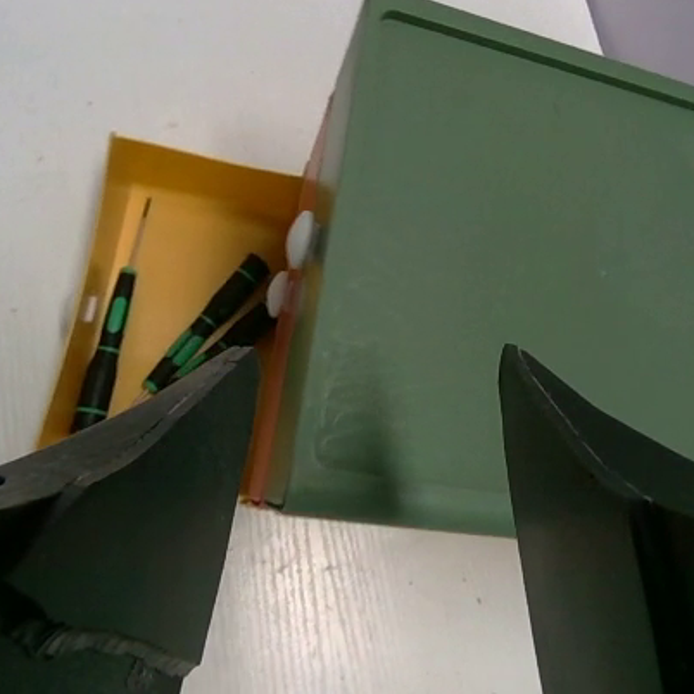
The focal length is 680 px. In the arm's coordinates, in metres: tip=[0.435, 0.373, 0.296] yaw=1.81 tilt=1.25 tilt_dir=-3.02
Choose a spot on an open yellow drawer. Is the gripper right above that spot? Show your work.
Open yellow drawer: pixel (182, 211)
Going straight down, the gripper lands at: (325, 405)
Offset right in the image ≈ -0.053 m
Offset up in the image ≈ 0.155 m
Image right, in the arm's axes = (cos(yaw), sin(yaw)) = (cos(1.81), sin(1.81)) = (-0.237, 0.972)
Image up, in the arm's axes = (-sin(yaw), cos(yaw)) = (-0.972, -0.237)
Move = offset right × image right + offset up × image up = -0.053 × (-0.237, 0.972) + 0.155 × (-0.972, -0.237) = (-0.138, -0.088) m
Goal = tip + move = (0.435, 0.373) + (-0.138, -0.088) = (0.297, 0.285) m
Length of the move = √((-0.138)² + (-0.088)²) = 0.164 m
Lined up (within 0.02 m)? 0.164 ≥ 0.02, so no
